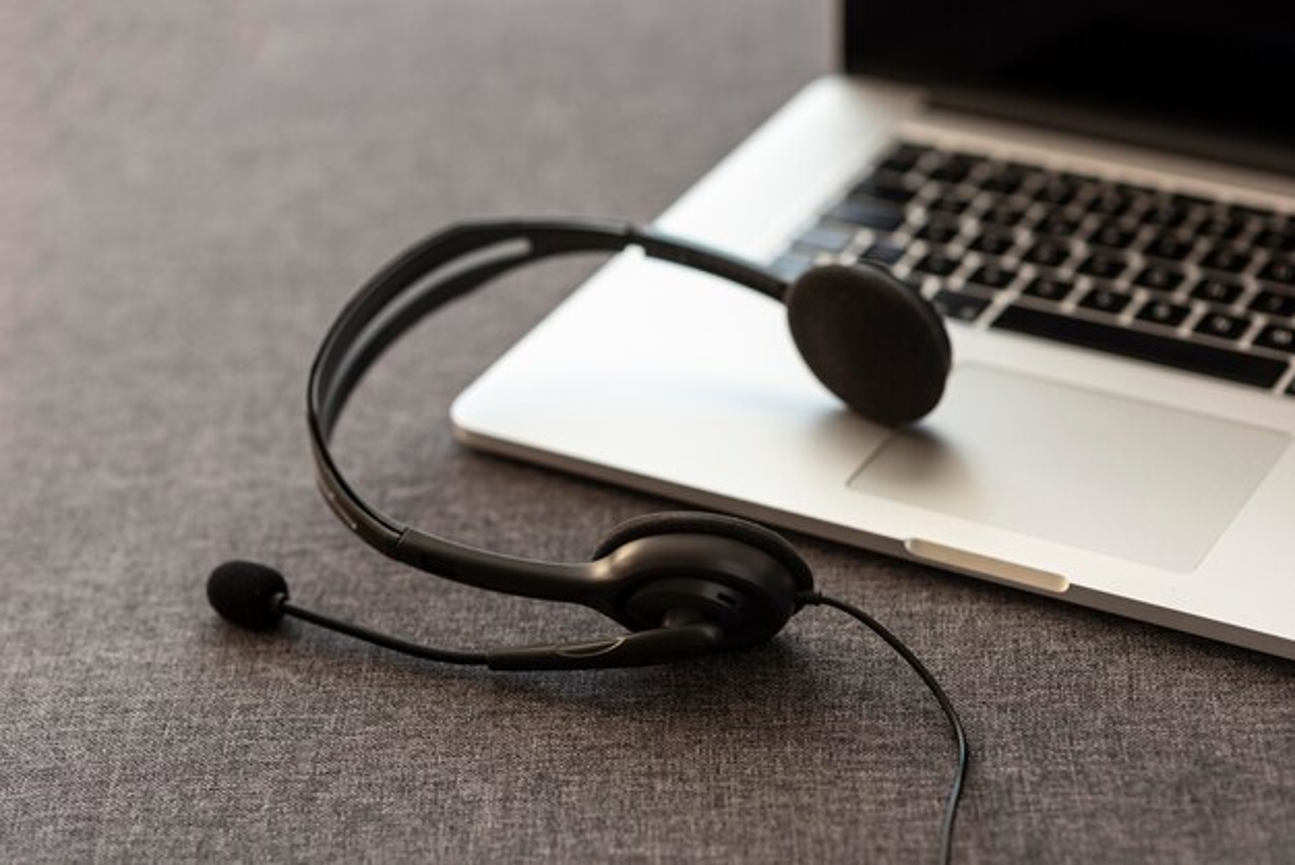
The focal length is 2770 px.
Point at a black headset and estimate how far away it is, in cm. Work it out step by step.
Position in the image: (642, 555)
Opposite edges: (214, 574), (934, 406)
Span in the image = √((934 − 214)² + (574 − 406)²) = 739 px
Physical span ≈ 20.5 cm
Distance = focal length × physical span ÷ span in the image = 2770 × 20.5 ÷ 739 = 76.8 cm
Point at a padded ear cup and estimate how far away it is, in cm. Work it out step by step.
Position in the image: (710, 528)
Opposite edges: (611, 530), (799, 553)
Span in the image = √((799 − 611)² + (553 − 530)²) = 189 px
Physical span ≈ 4.9 cm
Distance = focal length × physical span ÷ span in the image = 2770 × 4.9 ÷ 189 = 71.8 cm
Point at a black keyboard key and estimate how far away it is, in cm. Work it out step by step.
Position in the image: (1145, 346)
Opposite edges: (1000, 315), (1281, 375)
Span in the image = √((1281 − 1000)² + (375 − 315)²) = 287 px
Physical span ≈ 8.6 cm
Distance = focal length × physical span ÷ span in the image = 2770 × 8.6 ÷ 287 = 83.0 cm
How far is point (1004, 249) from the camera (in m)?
0.878
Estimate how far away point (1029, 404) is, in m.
0.808
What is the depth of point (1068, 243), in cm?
87.8
